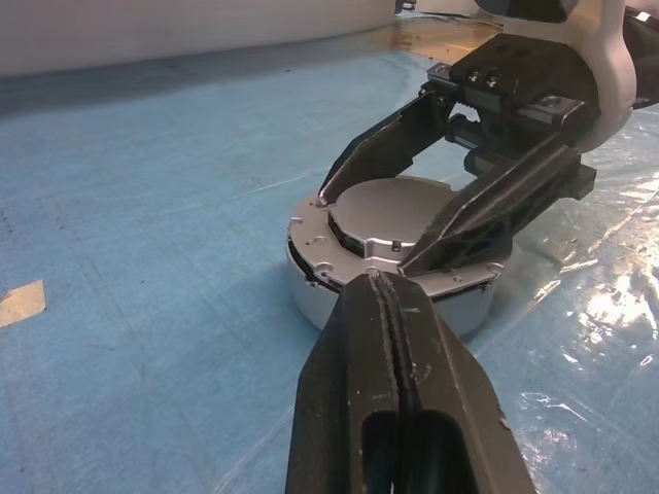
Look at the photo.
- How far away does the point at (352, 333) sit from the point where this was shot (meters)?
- Around 0.070 m.
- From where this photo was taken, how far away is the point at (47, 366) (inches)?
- Around 6.3 in.
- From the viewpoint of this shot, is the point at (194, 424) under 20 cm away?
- Yes.
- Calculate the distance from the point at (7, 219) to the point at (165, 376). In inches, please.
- Around 6.9 in.
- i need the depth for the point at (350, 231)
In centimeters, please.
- Around 15.5 cm.
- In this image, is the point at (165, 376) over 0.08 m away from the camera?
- Yes.
